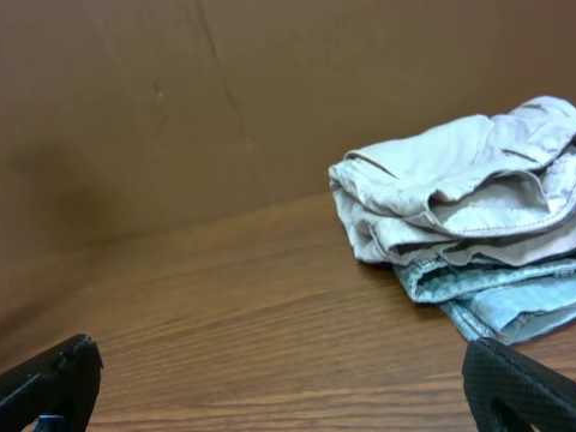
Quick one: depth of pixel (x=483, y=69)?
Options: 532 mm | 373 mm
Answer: 532 mm
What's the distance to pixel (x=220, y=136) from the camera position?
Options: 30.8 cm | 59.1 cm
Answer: 59.1 cm
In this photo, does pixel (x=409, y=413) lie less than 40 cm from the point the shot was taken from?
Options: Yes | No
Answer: Yes
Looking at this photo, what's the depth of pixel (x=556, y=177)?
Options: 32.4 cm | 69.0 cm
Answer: 32.4 cm
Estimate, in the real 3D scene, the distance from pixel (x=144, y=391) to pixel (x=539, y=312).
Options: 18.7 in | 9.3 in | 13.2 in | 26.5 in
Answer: 13.2 in
